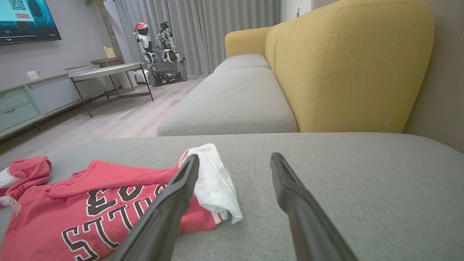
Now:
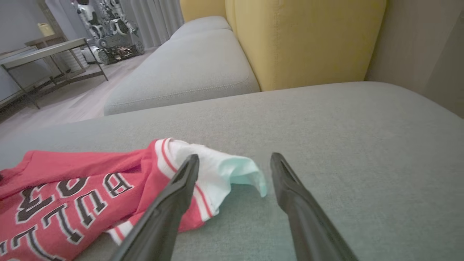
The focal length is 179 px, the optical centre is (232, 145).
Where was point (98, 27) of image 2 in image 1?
[151, 54]
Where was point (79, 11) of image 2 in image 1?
[138, 40]
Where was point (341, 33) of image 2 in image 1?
[383, 88]
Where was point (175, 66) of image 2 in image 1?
[222, 99]
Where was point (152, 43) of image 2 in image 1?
[195, 72]
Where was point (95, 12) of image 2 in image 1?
[151, 42]
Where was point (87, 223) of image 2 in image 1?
hidden
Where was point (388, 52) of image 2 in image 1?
[429, 108]
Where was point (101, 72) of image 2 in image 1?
[149, 93]
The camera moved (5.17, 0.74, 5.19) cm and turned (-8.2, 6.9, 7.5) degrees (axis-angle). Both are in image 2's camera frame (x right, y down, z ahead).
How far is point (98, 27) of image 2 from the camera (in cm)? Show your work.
In image 1: (151, 54)
Lens distortion: too large to triangulate
Depth ≈ 285.1 cm
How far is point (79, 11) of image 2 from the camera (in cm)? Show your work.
In image 1: (138, 40)
Lens distortion: too large to triangulate
Depth ≈ 265.7 cm
